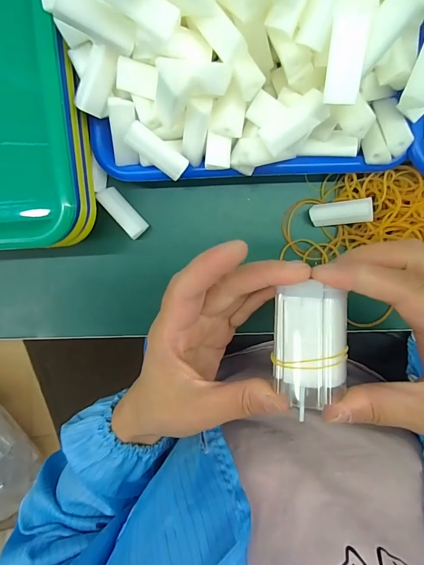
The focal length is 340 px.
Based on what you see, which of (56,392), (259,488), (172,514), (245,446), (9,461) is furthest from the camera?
(56,392)

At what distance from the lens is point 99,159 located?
270mm

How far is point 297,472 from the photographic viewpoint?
0.230 metres

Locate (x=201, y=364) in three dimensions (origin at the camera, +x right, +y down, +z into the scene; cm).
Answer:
(-0.7, 5.5, 23.3)

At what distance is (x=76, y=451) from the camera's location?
252mm

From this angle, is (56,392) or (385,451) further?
(56,392)

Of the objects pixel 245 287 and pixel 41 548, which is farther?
pixel 41 548

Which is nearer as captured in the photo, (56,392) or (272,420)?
(272,420)

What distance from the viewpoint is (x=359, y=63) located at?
190mm

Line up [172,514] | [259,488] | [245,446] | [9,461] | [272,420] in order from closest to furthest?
[172,514] < [259,488] < [245,446] < [272,420] < [9,461]

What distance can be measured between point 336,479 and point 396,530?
40 mm

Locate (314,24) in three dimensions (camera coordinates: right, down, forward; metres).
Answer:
(0.058, -0.145, 0.185)

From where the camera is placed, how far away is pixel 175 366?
0.198 metres

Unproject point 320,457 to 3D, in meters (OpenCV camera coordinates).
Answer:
(0.076, 0.122, 0.236)

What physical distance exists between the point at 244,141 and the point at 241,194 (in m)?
0.062

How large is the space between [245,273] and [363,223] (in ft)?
0.464

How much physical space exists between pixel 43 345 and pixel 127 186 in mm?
397

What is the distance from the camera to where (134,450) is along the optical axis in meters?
0.250

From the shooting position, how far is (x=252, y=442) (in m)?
0.258

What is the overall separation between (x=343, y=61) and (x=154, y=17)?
0.109 metres

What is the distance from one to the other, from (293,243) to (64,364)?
49.4 cm

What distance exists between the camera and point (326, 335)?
0.169 metres

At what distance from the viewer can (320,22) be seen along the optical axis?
0.602ft
